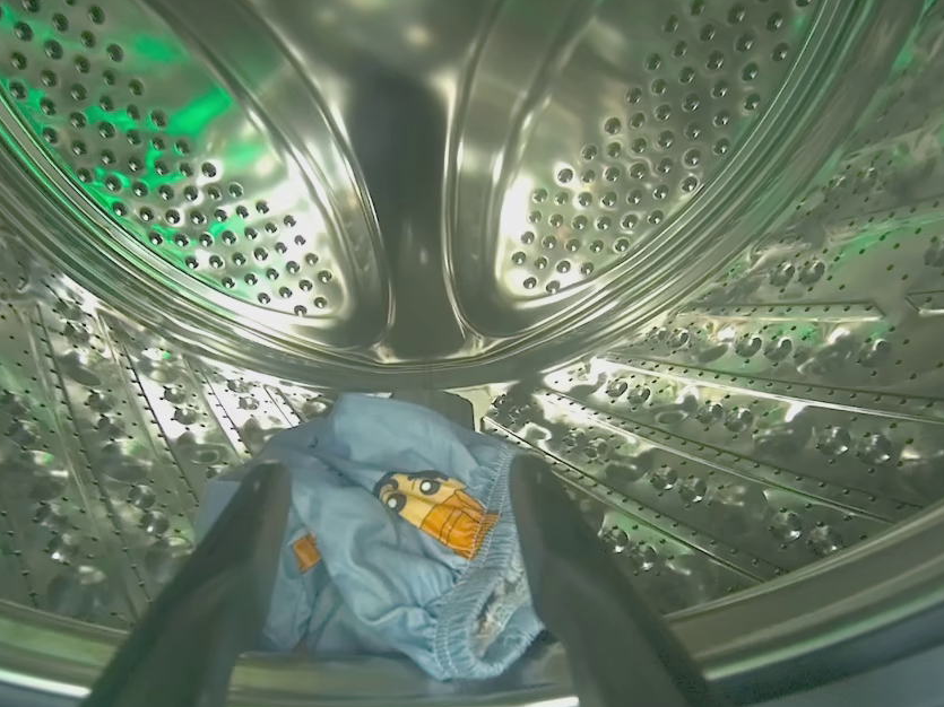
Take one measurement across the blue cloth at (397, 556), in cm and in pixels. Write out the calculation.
Real size ≈ 9.8 cm
Edge pixels: (389, 400), (403, 652)
Apparent size = √((403 - 389)² + (652 - 400)²) = 252 px
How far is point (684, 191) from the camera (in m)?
0.343
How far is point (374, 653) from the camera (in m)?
0.186
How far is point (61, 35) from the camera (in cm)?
28.9
